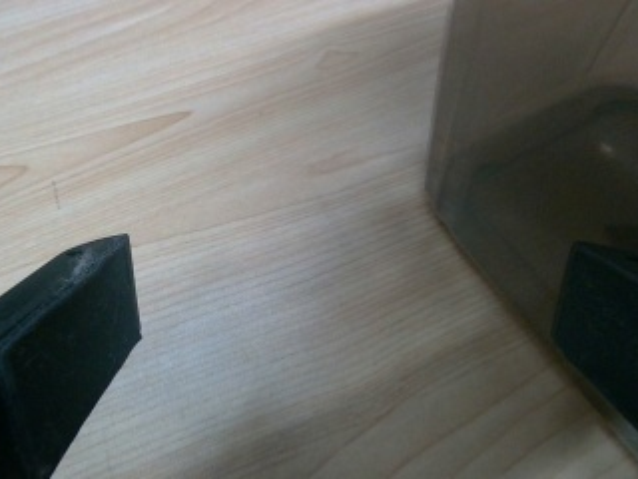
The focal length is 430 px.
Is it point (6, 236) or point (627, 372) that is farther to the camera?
point (6, 236)

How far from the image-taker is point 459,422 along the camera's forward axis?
12.9 cm

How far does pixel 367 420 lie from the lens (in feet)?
0.425

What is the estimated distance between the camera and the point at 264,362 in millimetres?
138

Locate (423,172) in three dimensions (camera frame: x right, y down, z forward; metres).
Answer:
(0.042, -0.027, 0.174)

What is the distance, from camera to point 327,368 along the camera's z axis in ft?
0.449

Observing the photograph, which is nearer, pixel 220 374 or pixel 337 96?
pixel 220 374

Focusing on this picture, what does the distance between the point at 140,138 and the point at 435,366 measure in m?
0.149

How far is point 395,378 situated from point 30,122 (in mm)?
190

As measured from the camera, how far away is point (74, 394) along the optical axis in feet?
0.223

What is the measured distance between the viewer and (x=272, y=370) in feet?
0.448

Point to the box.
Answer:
[571, 128]

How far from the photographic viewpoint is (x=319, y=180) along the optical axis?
6.80 inches

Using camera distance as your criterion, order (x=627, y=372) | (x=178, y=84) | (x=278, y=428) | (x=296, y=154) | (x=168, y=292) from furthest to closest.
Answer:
(x=178, y=84) > (x=296, y=154) > (x=168, y=292) > (x=278, y=428) > (x=627, y=372)

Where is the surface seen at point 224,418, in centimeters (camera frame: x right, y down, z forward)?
(-2.9, 5.4, 13.0)

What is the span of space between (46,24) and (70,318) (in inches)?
9.04

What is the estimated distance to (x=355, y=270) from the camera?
0.153 meters

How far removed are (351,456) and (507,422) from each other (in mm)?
47
